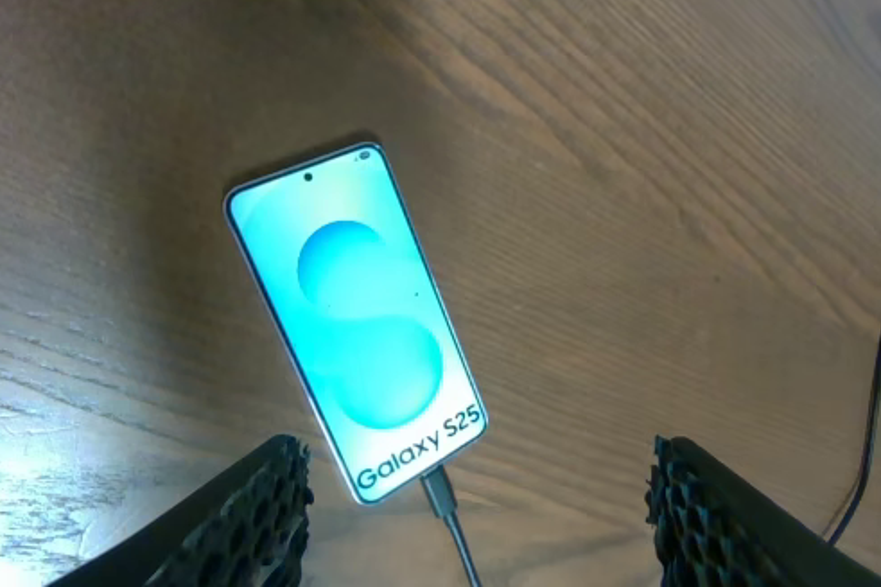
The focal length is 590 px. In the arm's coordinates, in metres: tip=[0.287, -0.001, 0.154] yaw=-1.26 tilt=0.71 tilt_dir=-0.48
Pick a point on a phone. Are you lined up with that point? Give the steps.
Phone: pixel (318, 218)
Going straight down, the gripper lands at: (263, 352)
Gap right in the picture ≈ 0.018 m
Gap up in the picture ≈ 0.054 m
Picture right, in the arm's axes = (cos(yaw), sin(yaw)) = (cos(-1.26), sin(-1.26)) = (0.306, -0.952)
Picture up, in the arm's axes = (-sin(yaw), cos(yaw)) = (0.952, 0.306)
Move = gap right × picture right + gap up × picture up = 0.018 × (0.306, -0.952) + 0.054 × (0.952, 0.306) = (0.057, -0.001) m
Goal = tip + move = (0.287, -0.001) + (0.057, -0.001) = (0.344, -0.002) m
Length of the move = √(0.057² + (-0.001)²) = 0.057 m
Lined up (within 0.02 m)? 0.057 ≥ 0.02, so no
